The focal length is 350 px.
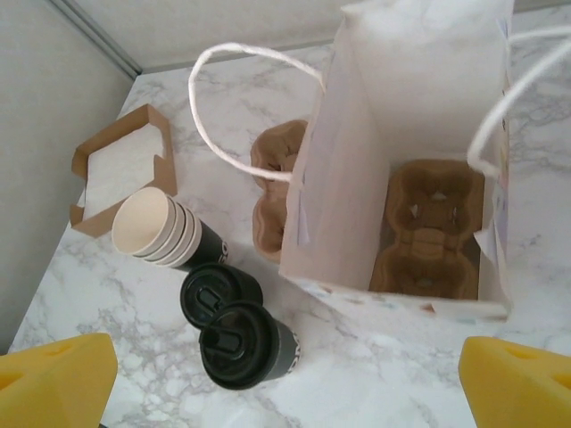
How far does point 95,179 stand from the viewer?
2.406ft

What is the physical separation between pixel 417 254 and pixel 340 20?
45.8 centimetres

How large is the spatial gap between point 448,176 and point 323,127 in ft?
0.774

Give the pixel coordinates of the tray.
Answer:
[427, 227]

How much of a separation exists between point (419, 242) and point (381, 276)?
59 millimetres

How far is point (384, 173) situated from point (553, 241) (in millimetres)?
195

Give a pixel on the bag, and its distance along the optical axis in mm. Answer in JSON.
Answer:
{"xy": [357, 134], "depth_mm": 317}

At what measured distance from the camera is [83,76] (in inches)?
32.01

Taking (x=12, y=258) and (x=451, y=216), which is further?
(x=12, y=258)

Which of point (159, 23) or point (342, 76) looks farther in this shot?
point (159, 23)

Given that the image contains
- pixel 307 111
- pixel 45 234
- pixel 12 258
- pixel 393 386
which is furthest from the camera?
pixel 45 234

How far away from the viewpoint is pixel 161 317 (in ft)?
1.813

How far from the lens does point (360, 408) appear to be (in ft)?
1.282

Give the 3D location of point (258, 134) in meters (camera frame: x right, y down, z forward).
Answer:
(-0.048, -0.147, 0.624)

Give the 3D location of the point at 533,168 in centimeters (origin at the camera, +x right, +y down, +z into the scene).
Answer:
(29.6, -5.7, 41.5)

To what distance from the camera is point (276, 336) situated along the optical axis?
0.352 metres

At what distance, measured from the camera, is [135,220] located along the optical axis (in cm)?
45.5

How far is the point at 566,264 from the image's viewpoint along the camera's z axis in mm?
365

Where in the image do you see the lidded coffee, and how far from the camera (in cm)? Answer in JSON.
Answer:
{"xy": [243, 346], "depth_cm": 34.4}

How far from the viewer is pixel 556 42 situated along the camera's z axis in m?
0.465
